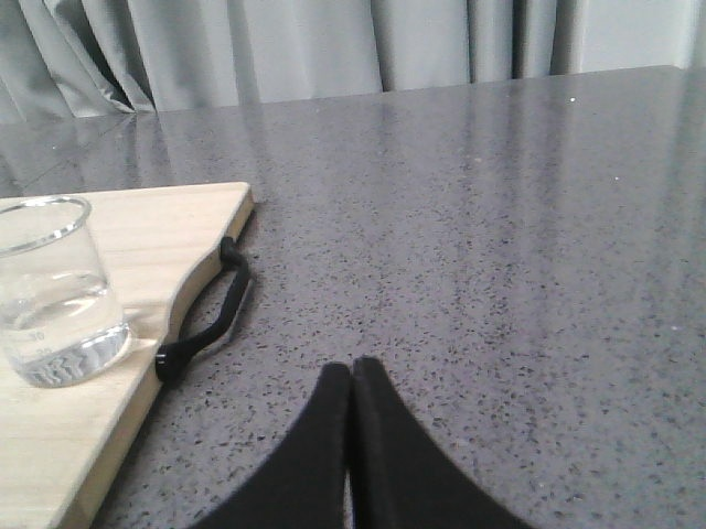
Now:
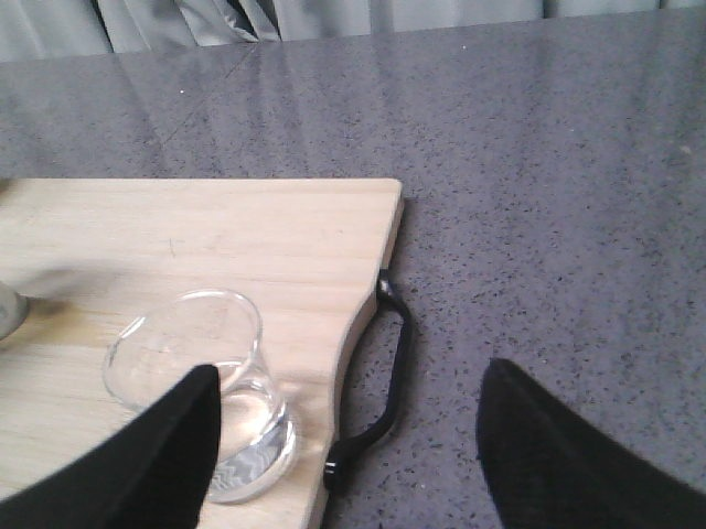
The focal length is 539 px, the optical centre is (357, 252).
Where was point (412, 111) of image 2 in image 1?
[268, 150]
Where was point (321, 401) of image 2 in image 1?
[158, 316]
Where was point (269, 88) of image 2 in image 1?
[140, 142]
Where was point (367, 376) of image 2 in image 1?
[208, 313]
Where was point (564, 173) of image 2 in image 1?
[387, 179]
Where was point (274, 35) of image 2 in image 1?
[149, 107]
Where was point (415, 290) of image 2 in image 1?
[257, 256]
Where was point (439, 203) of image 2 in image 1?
[285, 203]
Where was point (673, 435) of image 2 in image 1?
[447, 316]
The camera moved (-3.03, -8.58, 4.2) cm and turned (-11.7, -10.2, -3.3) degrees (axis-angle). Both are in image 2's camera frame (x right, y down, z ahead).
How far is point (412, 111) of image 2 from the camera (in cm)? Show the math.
Same point in image 1: (268, 150)
Lens distortion: small
Corrected for the turn = (268, 150) rotated by (11.7, 10.2, 3.3) degrees = (372, 29)
Disparity in y = 29 - 111 = -82 px
Pixels from centre = 29 - 252 = -223 px
Depth = (focal length * move down - pixels from centre * move ahead) / disparity = (539 * (-8.58) - (-223) * 4.2) / (-82) = (-4624.62 - (-936.6)) / (-82) = -3688.02 / (-82) = 45.0 cm
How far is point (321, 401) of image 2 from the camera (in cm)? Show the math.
Same point in image 1: (158, 316)
Lens distortion: small
Corrected for the turn = (158, 316) rotated by (11.7, 10.2, 3.3) degrees = (262, 197)
Disparity in y = 197 - 401 = -204 px
Pixels from centre = 197 - 252 = -55 px
Depth = (focal length * move down - pixels from centre * move ahead) / disparity = (539 * (-8.58) - (-55) * 4.2) / (-204) = (-4624.62 - (-231)) / (-204) = -4393.62 / (-204) = 21.5 cm
